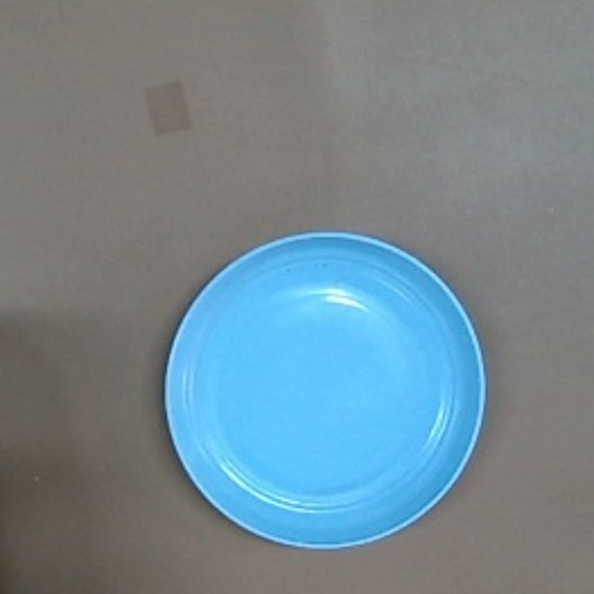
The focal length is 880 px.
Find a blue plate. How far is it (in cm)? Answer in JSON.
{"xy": [326, 364], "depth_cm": 55.7}
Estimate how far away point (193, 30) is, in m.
0.53
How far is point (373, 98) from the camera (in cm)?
54.1
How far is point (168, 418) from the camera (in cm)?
54.5
